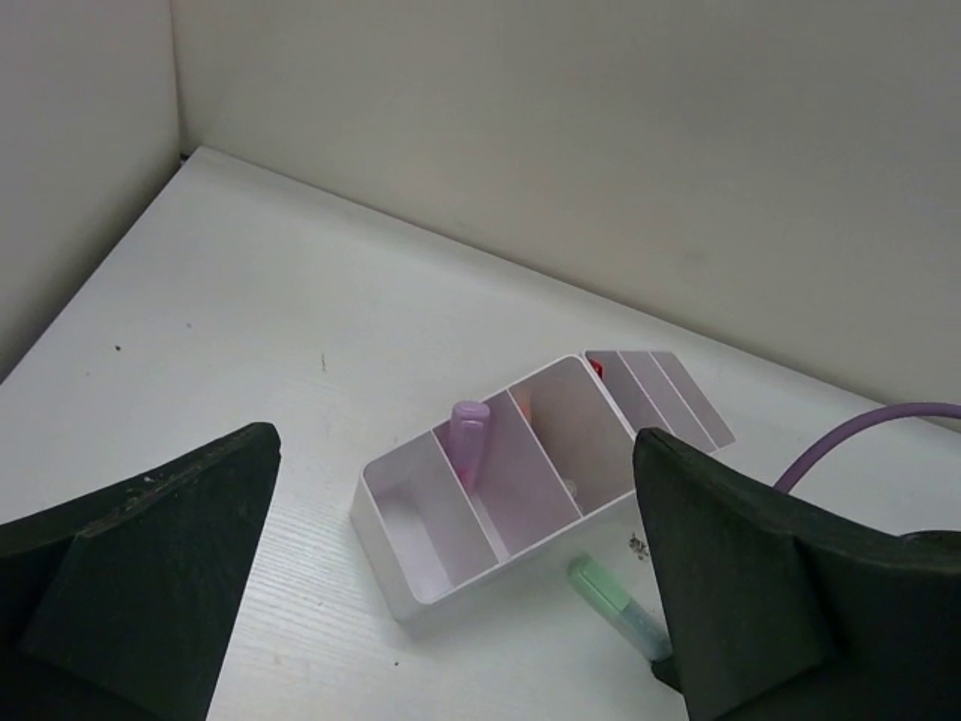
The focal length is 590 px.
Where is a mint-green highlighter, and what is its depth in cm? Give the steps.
Pixel: (589, 577)
Edges: (573, 562), (666, 655)
Apparent size = sqrt((666 - 573)**2 + (655 - 562)**2) = 132 px
Actual size ~ 9.2 cm
Distance from the camera = focal length * actual size / apparent size = 590 * 9.2 / 132 = 41.1 cm
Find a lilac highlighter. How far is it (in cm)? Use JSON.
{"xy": [469, 416], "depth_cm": 36.4}
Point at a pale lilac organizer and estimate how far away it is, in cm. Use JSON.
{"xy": [436, 539], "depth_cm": 40.9}
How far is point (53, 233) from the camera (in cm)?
43.2
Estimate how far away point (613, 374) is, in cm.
42.3
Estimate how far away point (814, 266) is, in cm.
53.8
